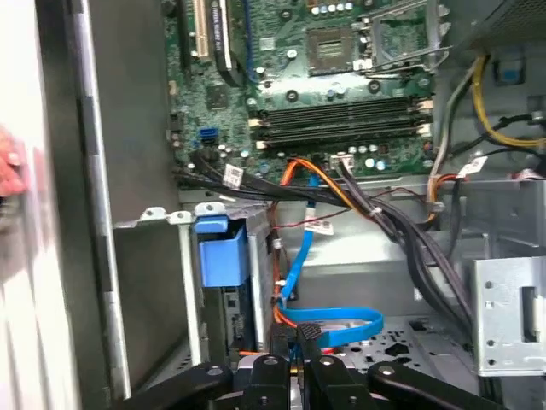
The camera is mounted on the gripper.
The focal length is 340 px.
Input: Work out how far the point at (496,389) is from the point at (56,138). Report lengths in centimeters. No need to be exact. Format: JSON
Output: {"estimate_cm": 28}
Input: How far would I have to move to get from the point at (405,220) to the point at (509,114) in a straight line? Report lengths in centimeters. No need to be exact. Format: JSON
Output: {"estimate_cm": 16}
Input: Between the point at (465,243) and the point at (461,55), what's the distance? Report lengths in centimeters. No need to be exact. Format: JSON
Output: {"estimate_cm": 16}
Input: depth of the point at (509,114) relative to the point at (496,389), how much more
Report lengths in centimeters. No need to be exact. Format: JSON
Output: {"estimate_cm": 11}
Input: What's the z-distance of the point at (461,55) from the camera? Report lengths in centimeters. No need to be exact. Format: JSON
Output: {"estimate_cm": 28}
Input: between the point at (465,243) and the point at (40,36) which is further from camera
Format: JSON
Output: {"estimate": "point at (465,243)"}
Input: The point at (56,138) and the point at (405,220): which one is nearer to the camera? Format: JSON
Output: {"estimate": "point at (56,138)"}
